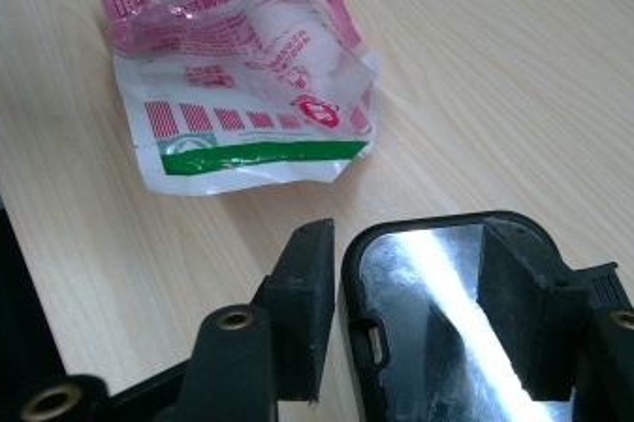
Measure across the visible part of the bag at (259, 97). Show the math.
True size ≈ 11.0 cm
Edge pixels: (123, 97), (375, 97)
Size in the image = 375 - 123 = 252 px
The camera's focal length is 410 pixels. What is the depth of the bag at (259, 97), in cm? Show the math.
Distance from the camera = focal length · true size / size in the image = 410 · 11.0 / 252 = 17.9 cm
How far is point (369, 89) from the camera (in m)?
0.20
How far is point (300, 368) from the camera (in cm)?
7.5
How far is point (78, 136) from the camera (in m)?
0.23
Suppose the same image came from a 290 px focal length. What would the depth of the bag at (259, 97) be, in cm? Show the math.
Distance from the camera = focal length · true size / size in the image = 290 · 11.0 / 252 = 12.7 cm
